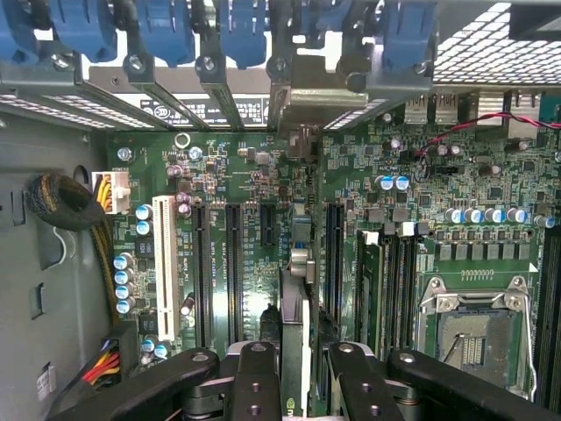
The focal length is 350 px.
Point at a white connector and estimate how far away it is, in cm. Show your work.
Location: (162, 264)
Edge pixels: (163, 195), (170, 341)
Apparent span = √((170 - 163)² + (341 - 195)²) = 146 px
Physical span ≈ 8.6 cm
Depth = focal length × physical span / apparent span = 350 × 8.6 / 146 = 20.6 cm
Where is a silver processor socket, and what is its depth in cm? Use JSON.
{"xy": [469, 337], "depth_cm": 22.6}
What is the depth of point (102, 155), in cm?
21.1
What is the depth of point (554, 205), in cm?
22.1
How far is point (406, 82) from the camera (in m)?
0.100
